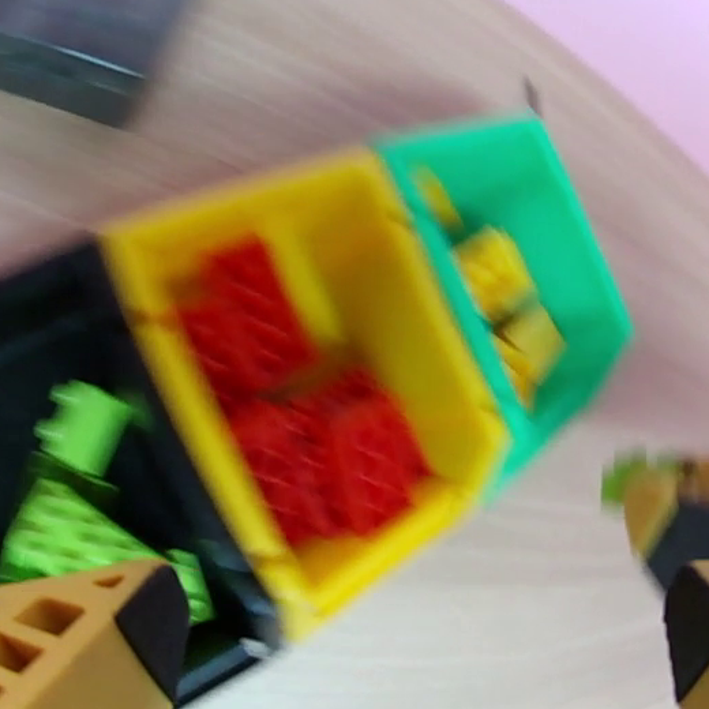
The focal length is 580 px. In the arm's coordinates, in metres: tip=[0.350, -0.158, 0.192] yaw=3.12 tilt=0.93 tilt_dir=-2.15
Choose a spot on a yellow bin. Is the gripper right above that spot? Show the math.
Yellow bin: at (332, 218)
Going straight down, the gripper lands at: (240, 534)
Offset right in the image: about 0.047 m
Offset up in the image: about 0.139 m
Image right, in the arm's axes = (cos(yaw), sin(yaw)) = (cos(3.12), sin(3.12)) = (-1.000, 0.022)
Image up, in the arm's axes = (-sin(yaw), cos(yaw)) = (-0.022, -1.000)
Move = offset right * image right + offset up * image up = 0.047 * (-1.000, 0.022) + 0.139 * (-0.022, -1.000) = (-0.050, -0.138) m
Target = tip + move = (0.350, -0.158) + (-0.050, -0.138) = (0.300, -0.296) m
Length of the move = sqrt((-0.050)^2 + (-0.138)^2) = 0.147 m
Lined up (within 0.02 m)? 0.147 >= 0.02, so no
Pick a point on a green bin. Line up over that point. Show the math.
Green bin: at (502, 175)
Going straight down, the gripper lands at: (240, 534)
Offset right in the image: about 0.141 m
Offset up in the image: about 0.186 m
Image right, in the arm's axes = (cos(yaw), sin(yaw)) = (cos(3.12), sin(3.12)) = (-1.000, 0.022)
Image up, in the arm's axes = (-sin(yaw), cos(yaw)) = (-0.022, -1.000)
Move = offset right * image right + offset up * image up = 0.141 * (-1.000, 0.022) + 0.186 * (-0.022, -1.000) = (-0.145, -0.183) m
Target = tip + move = (0.350, -0.158) + (-0.145, -0.183) = (0.205, -0.341) m
Length of the move = sqrt((-0.145)^2 + (-0.183)^2) = 0.233 m
Lined up already (within 0.02 m)? 0.233 >= 0.02, so no
